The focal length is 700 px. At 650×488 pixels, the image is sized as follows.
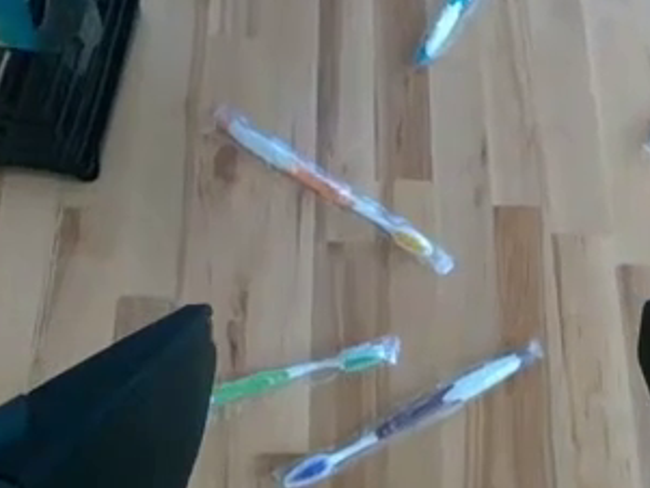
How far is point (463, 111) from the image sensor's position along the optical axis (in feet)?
1.770

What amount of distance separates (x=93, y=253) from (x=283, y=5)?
0.806 feet

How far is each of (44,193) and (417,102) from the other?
0.284 metres

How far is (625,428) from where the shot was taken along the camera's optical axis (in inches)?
18.60

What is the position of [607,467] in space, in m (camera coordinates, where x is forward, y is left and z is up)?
(0.465, -0.191, -0.151)

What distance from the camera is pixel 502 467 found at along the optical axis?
0.464 meters

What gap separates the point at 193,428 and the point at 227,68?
18.80 inches

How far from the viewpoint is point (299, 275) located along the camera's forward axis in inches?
19.63

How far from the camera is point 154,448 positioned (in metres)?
0.085

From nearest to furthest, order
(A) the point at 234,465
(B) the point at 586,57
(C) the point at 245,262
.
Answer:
(A) the point at 234,465 < (C) the point at 245,262 < (B) the point at 586,57

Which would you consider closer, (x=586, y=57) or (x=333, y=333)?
(x=333, y=333)

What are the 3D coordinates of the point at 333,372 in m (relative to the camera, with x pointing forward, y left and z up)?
(0.478, -0.007, -0.086)

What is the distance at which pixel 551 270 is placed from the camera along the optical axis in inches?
19.81

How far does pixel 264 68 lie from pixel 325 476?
30.4 centimetres

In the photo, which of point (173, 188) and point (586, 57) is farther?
point (586, 57)

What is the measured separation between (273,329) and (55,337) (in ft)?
0.475

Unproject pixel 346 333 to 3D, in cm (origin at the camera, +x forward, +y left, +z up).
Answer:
(48.7, -1.6, -6.1)

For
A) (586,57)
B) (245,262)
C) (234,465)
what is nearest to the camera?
(234,465)

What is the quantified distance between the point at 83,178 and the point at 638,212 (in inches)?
16.23

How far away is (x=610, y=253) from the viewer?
1.667 feet

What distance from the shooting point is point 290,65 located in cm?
54.6

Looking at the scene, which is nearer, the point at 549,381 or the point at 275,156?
the point at 549,381

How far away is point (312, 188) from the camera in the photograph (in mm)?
517
